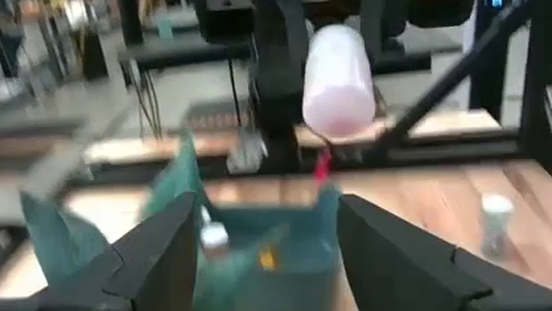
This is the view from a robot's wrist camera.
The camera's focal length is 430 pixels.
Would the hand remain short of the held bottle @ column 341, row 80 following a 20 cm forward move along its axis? No
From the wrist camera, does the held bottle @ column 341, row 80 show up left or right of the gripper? right
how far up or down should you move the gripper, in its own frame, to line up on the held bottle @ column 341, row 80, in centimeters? up: 1.3
